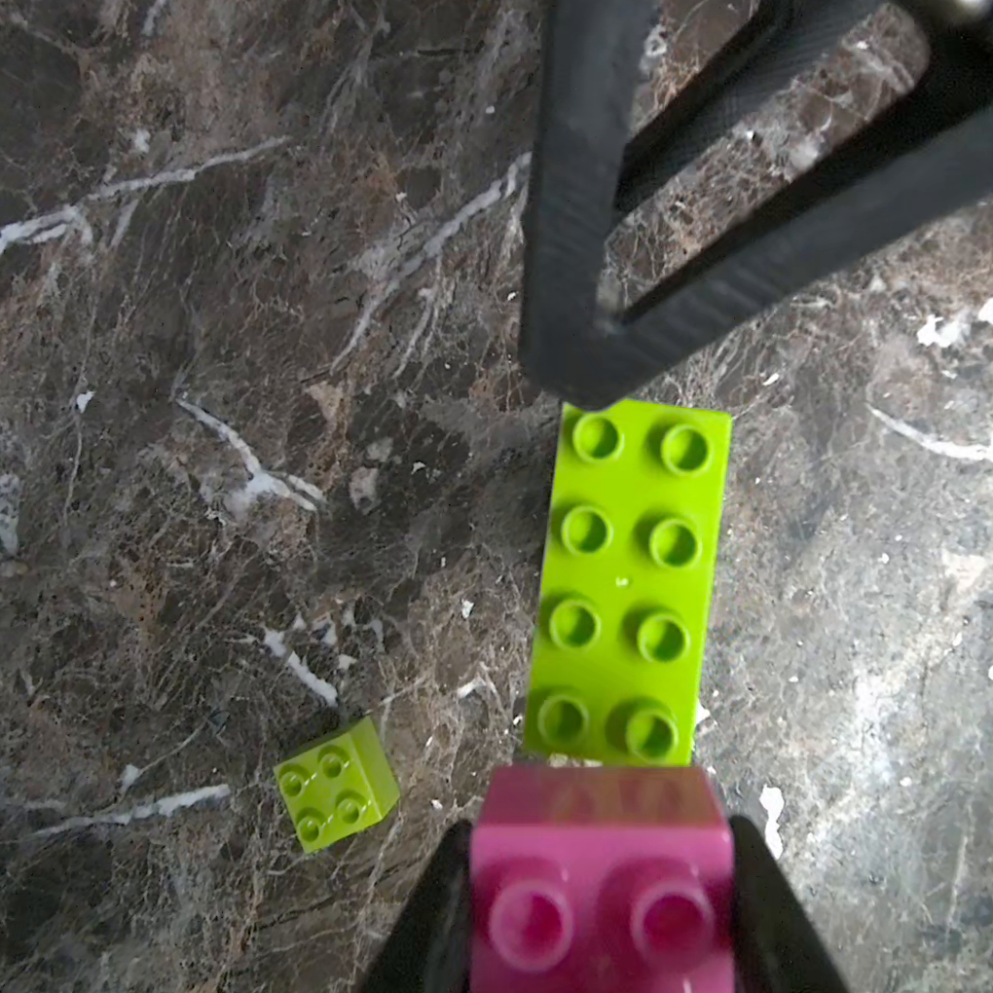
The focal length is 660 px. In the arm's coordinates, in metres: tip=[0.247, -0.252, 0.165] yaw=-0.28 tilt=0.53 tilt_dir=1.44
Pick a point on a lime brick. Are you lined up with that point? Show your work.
Lime brick: pixel (638, 487)
Where the gripper would land: (587, 847)
Gap right in the image ≈ 0.008 m
Gap up in the image ≈ 0.049 m
Image right, in the arm's axes = (cos(yaw), sin(yaw)) = (cos(-0.28), sin(-0.28)) = (0.961, -0.276)
Image up, in the arm's axes = (-sin(yaw), cos(yaw)) = (0.276, 0.961)
Move = gap right × image right + gap up × image up = 0.008 × (0.961, -0.276) + 0.049 × (0.276, 0.961) = (0.021, 0.045) m
Goal = tip + move = (0.247, -0.252) + (0.021, 0.045) = (0.268, -0.207) m
Distance to move = √(0.021² + 0.045²) = 0.050 m
Lined up (within 0.02 m)? 0.050 ≥ 0.02, so no
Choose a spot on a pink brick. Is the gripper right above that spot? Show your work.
Pink brick: pixel (599, 848)
Where the gripper would land: (587, 847)
Gap right in the image ≈ 0.003 m
Gap up in the image ≈ 0.010 m
Image right, in the arm's axes = (cos(yaw), sin(yaw)) = (cos(-0.28), sin(-0.28)) = (0.961, -0.276)
Image up, in the arm's axes = (-sin(yaw), cos(yaw)) = (0.276, 0.961)
Move = gap right × image right + gap up × image up = 0.003 × (0.961, -0.276) + 0.010 × (0.276, 0.961) = (0.006, 0.009) m
Goal = tip + move = (0.247, -0.252) + (0.006, 0.009) = (0.253, -0.243) m
Distance to move = √(0.006² + 0.009²) = 0.011 m
Lined up (within 0.02 m)? 0.011 < 0.02, so yes
